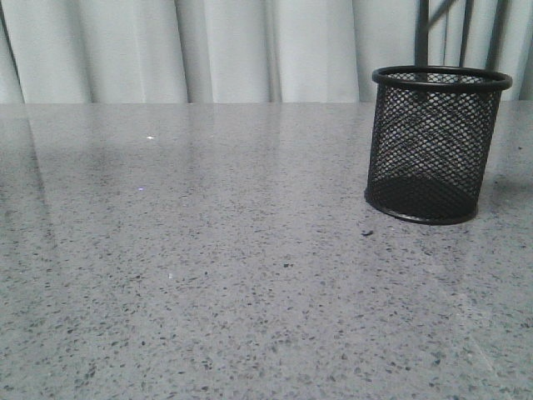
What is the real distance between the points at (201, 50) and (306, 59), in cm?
17.8
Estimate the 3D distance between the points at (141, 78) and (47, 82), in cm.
14.7
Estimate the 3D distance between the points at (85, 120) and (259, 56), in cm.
30.8
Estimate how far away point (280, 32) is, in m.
0.65
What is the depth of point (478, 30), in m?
0.66
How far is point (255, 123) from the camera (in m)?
0.69
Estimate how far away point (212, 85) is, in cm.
67.2
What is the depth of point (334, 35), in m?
0.63
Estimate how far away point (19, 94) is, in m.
0.67
